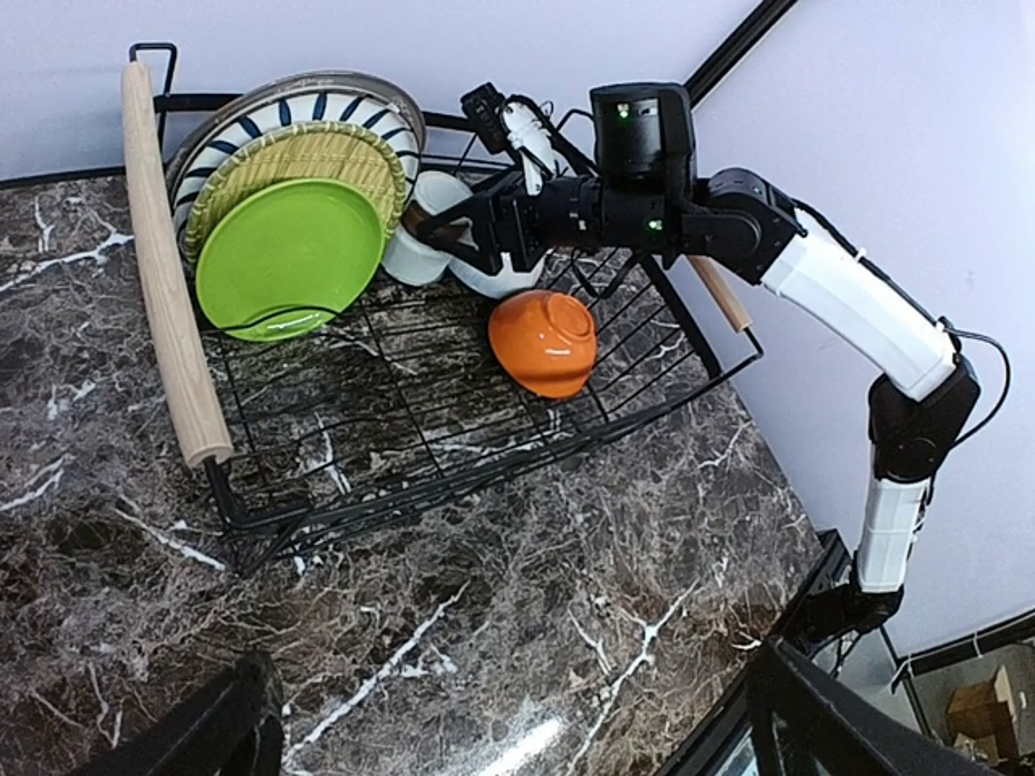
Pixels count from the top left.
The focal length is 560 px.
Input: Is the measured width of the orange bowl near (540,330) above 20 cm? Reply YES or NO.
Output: NO
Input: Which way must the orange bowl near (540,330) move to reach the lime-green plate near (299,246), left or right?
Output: left
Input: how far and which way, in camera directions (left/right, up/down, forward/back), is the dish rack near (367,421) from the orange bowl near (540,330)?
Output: left by 14.4 cm, then down by 7.9 cm, then back by 6.0 cm
